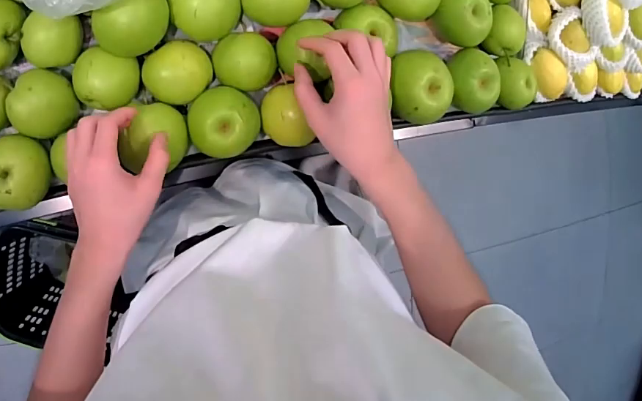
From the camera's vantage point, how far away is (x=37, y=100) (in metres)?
0.393

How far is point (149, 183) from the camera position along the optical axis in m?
0.396

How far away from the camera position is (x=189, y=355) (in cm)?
29.0

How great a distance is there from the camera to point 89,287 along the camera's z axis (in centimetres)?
36.9

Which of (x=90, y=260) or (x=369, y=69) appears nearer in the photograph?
(x=90, y=260)

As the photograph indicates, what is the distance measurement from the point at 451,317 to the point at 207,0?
400mm

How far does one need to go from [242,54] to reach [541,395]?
428 millimetres

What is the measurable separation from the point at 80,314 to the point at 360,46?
37.0cm

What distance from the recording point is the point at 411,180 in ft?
1.448

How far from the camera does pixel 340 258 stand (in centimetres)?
38.9

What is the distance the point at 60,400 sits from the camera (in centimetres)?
34.5

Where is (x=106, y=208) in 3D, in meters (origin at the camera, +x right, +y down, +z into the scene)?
(-0.189, 0.005, 0.367)

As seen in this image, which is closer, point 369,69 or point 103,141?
point 103,141

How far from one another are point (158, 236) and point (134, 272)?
0.170 feet

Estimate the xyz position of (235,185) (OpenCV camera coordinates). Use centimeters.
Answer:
(-10.4, -1.9, 54.2)

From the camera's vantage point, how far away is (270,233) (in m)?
0.410

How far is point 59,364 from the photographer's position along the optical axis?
1.164 feet

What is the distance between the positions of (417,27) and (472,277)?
33.1cm

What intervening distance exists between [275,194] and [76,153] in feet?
0.719

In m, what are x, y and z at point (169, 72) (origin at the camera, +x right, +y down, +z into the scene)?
(-0.154, -0.139, 0.444)
